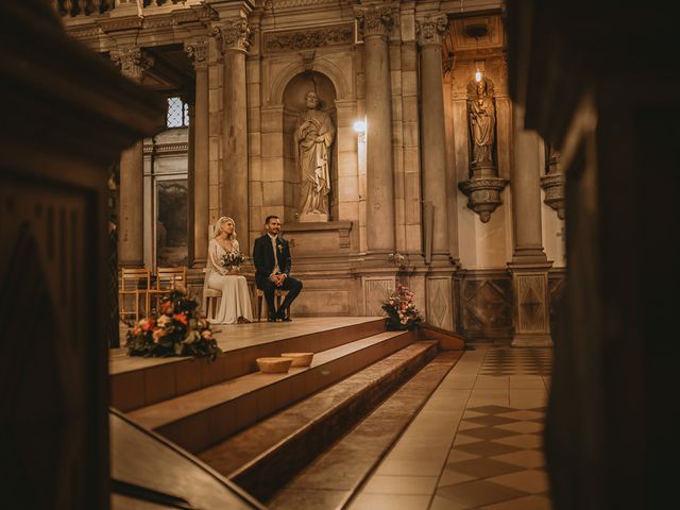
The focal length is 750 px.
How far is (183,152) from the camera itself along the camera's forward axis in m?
24.3

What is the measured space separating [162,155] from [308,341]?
1785 centimetres

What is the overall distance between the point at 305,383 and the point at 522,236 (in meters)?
9.06

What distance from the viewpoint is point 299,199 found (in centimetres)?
1532

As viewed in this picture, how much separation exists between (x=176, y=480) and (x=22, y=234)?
145 centimetres

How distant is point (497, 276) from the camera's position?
1617cm

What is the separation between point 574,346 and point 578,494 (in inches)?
9.9

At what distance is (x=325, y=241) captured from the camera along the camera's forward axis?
1461cm

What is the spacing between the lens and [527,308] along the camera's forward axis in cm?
1403

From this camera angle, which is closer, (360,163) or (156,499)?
(156,499)

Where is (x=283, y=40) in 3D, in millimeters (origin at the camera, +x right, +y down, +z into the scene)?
(-1146, -4315, 15094)

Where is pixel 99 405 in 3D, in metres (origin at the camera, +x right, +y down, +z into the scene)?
(-0.52, 0.32, 1.60)

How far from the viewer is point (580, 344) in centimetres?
125

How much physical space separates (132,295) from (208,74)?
15.6 ft

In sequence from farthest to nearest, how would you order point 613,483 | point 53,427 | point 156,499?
1. point 156,499
2. point 53,427
3. point 613,483

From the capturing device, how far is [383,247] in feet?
45.1

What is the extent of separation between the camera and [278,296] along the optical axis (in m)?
12.3

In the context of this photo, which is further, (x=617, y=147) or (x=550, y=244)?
(x=550, y=244)

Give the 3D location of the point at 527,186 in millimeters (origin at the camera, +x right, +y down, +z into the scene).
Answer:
(3574, -1306, 14273)

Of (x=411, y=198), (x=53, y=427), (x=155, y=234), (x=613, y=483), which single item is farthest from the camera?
(x=155, y=234)

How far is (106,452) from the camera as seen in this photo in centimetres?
163

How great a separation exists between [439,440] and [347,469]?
3.97 feet

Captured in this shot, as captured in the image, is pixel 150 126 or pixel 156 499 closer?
pixel 150 126
